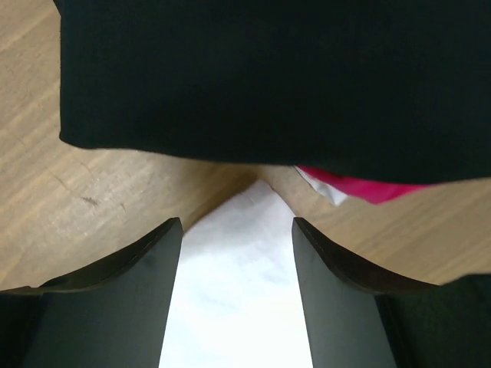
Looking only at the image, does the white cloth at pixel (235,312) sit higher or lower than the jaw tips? The white cloth at pixel (235,312) is lower in the image.
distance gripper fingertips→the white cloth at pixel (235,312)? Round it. About 3 inches straight-line.
